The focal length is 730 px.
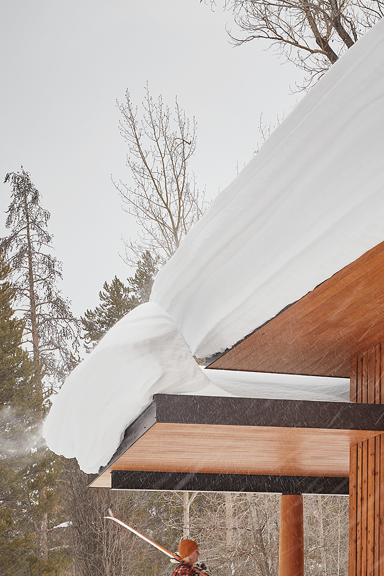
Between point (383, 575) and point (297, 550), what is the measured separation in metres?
2.81

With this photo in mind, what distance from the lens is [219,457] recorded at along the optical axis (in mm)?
7294

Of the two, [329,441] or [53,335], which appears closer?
[329,441]

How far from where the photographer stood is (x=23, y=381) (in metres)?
20.9

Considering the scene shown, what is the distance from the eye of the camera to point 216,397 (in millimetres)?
5414

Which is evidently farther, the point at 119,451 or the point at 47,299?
the point at 47,299

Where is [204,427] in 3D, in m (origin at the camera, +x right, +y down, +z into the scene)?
(0.09, 1.07, 5.51)

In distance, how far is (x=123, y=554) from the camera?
55.6 feet

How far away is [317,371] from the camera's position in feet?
25.3

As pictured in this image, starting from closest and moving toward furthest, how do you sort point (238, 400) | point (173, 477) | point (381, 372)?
1. point (238, 400)
2. point (381, 372)
3. point (173, 477)

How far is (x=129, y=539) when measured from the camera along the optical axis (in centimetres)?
1746

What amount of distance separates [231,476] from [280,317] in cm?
463

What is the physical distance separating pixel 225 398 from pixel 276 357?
1529 millimetres

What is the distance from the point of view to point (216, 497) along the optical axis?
19990 millimetres

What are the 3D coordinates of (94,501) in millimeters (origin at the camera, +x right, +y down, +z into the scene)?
(-2348, 5151, 17316)

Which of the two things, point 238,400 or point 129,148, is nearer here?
point 238,400

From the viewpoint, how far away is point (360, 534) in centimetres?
659

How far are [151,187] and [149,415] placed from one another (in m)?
13.9

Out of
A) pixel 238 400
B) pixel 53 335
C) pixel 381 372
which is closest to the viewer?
pixel 238 400

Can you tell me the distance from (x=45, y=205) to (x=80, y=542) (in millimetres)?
64556

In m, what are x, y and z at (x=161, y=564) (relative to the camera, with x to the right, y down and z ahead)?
(-0.93, 8.29, 21.27)

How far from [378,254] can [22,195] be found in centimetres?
2112

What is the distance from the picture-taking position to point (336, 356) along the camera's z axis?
703 centimetres
